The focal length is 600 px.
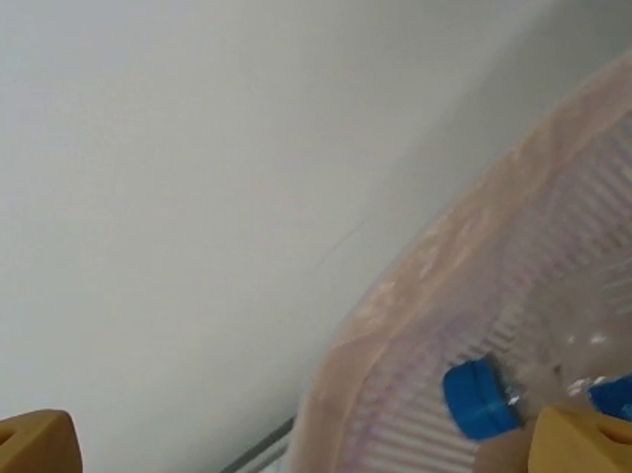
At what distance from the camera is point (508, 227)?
0.717 ft

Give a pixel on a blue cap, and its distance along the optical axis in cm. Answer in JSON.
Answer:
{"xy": [476, 398], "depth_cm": 23.4}

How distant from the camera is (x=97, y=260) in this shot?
48.6cm

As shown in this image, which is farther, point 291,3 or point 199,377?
point 199,377

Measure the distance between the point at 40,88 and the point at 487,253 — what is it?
29.7 cm

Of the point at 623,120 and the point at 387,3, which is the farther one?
the point at 387,3

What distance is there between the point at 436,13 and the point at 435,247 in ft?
0.781

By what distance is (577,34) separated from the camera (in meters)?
0.432

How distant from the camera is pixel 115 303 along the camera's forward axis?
52.6cm

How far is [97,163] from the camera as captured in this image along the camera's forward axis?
0.421m

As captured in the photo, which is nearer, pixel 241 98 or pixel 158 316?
pixel 241 98

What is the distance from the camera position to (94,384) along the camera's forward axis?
1.978 feet

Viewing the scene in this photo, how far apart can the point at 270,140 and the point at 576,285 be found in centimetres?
25.4

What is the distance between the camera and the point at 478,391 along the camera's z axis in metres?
0.235

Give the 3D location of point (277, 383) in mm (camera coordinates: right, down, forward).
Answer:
(-43, 162, 670)

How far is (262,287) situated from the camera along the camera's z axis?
553 mm

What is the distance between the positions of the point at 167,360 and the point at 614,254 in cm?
46.1

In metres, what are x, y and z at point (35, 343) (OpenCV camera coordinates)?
(-0.254, 0.097, 0.541)
